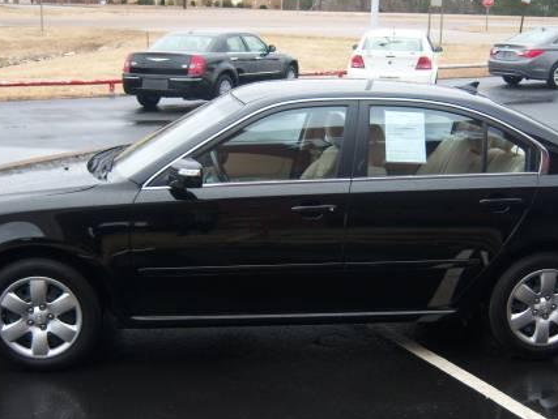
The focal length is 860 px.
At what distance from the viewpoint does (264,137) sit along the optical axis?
4.98 meters

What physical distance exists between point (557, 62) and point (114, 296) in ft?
66.2

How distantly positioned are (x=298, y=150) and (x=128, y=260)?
3.84ft

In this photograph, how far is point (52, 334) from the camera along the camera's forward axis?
16.0 feet

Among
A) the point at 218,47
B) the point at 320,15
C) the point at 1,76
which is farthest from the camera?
the point at 320,15

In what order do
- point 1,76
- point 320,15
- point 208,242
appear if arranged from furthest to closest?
1. point 320,15
2. point 1,76
3. point 208,242

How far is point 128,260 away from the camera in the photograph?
4.79 metres

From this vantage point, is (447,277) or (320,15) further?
(320,15)

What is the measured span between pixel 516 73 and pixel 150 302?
64.2ft

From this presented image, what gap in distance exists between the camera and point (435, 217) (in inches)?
195

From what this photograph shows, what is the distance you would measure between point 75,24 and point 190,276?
48.6 metres

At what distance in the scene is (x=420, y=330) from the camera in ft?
18.7

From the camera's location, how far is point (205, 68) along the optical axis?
17238 millimetres

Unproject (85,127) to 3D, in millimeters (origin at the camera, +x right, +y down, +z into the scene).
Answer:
(-3343, -1423, 14828)

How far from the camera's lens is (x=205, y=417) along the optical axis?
4.41m

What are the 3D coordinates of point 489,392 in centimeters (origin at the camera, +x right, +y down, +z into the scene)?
(117, 102, 476)

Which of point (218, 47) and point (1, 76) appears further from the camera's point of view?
point (1, 76)

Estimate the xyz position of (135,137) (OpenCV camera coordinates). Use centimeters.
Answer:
(-228, -114, 1359)

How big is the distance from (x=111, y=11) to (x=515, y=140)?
222 ft

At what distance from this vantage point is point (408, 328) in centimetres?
574

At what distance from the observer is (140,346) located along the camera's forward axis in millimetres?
5326

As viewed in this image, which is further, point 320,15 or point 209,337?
point 320,15

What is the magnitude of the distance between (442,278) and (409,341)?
0.66 m
